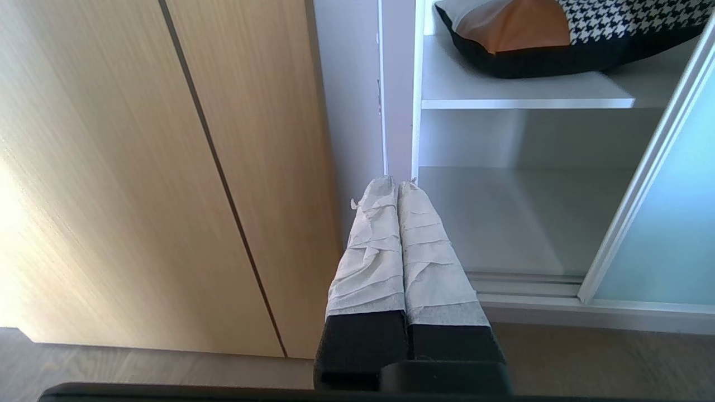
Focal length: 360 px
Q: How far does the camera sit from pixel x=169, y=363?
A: Approximately 0.817 m
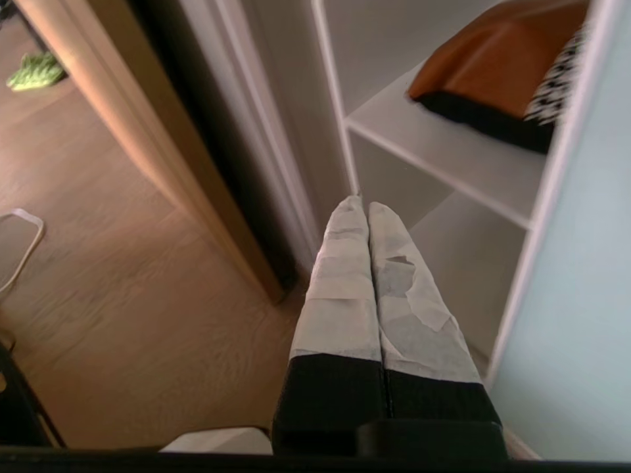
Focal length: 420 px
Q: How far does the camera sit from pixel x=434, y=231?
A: Approximately 1.101 m
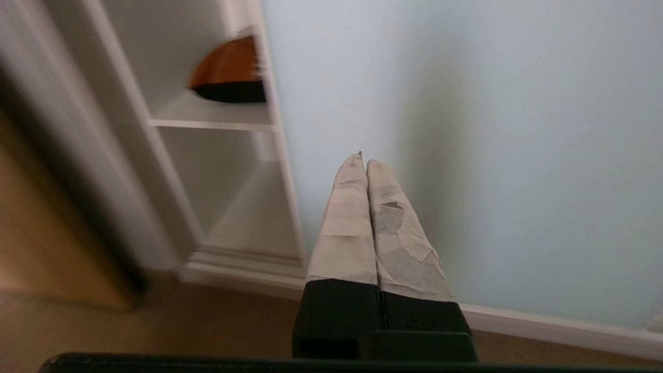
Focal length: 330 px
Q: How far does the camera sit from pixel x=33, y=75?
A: Approximately 0.653 m
